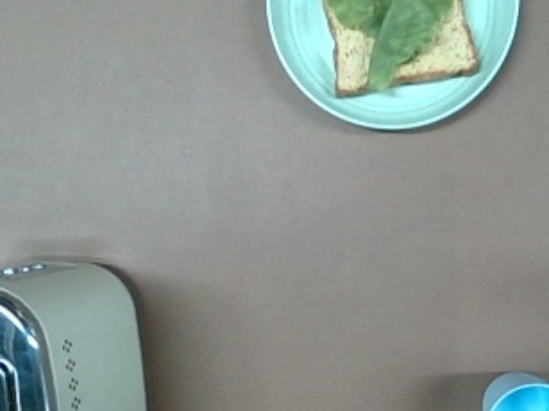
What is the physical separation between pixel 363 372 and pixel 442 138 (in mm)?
212

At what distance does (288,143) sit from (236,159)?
4.6 cm

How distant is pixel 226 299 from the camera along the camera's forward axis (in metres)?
0.610

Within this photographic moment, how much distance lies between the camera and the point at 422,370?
58.2 cm

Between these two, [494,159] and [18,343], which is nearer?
[18,343]

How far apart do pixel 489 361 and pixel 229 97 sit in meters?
0.316

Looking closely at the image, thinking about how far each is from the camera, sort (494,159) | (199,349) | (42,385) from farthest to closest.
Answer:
1. (199,349)
2. (494,159)
3. (42,385)

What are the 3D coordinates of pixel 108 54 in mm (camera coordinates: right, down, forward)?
(-137, -124, 627)

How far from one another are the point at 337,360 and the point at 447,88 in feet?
0.812

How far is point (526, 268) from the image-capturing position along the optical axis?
56.7 centimetres

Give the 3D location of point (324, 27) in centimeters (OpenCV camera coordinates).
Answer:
(4.3, -14.3, 58.5)

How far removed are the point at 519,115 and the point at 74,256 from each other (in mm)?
401

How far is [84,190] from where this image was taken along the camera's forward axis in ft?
2.069

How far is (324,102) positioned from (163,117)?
0.140 meters

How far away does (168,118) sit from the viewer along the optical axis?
0.618m

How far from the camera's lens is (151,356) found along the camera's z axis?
0.621m

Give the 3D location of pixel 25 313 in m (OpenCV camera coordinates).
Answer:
(-0.156, 0.070, 0.459)

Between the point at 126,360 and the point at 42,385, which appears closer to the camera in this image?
the point at 42,385

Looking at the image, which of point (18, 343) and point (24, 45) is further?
point (24, 45)

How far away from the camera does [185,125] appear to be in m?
0.616

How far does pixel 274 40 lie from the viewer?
0.581m

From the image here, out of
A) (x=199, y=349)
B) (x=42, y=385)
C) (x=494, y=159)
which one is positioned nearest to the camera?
(x=42, y=385)

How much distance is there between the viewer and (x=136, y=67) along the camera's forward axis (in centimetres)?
62.3
